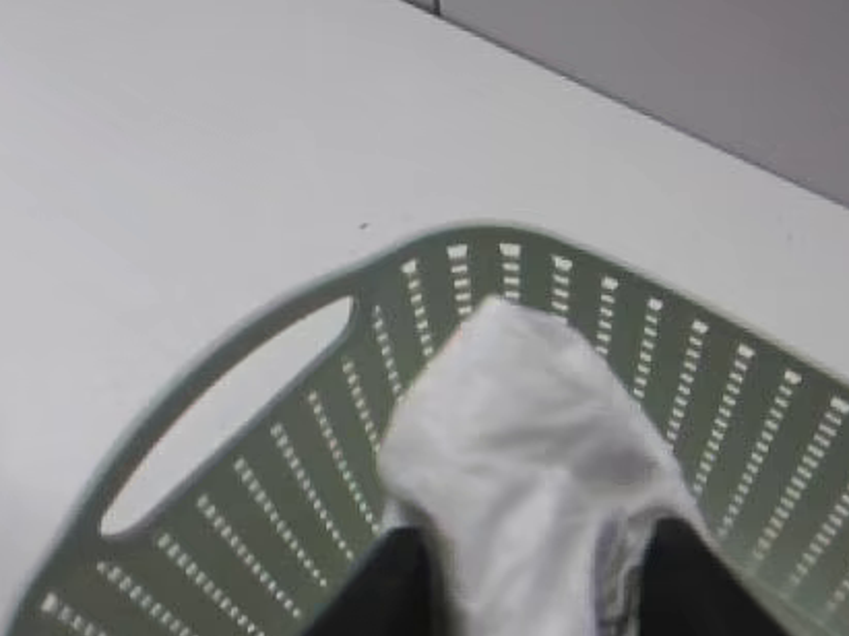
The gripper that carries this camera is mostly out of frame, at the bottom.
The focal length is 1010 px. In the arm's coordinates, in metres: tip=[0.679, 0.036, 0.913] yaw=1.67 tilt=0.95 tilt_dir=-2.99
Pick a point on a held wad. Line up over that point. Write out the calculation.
Held wad: pixel (527, 564)
Where the gripper would land: (539, 612)
Gap right in the image ≈ -0.001 m
Gap up in the image ≈ 0.003 m
Image right, in the arm's axes = (cos(yaw), sin(yaw)) = (cos(1.67), sin(1.67)) = (-0.099, 0.995)
Image up, in the arm's axes = (-sin(yaw), cos(yaw)) = (-0.995, -0.099)
Move = gap right × image right + gap up × image up = -0.001 × (-0.099, 0.995) + 0.003 × (-0.995, -0.099) = (-0.003, -0.001) m
Goal = tip + move = (0.679, 0.036) + (-0.003, -0.001) = (0.676, 0.035) m
Distance to move = √((-0.003)² + (-0.001)²) = 0.003 m
Already lined up (within 0.02 m)? 0.003 < 0.02, so yes
